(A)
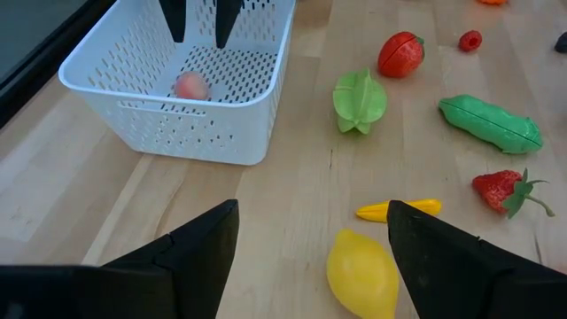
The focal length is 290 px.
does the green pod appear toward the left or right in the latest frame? right
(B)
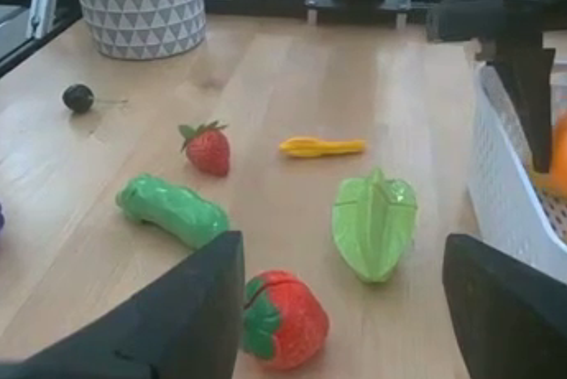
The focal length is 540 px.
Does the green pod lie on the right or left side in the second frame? left
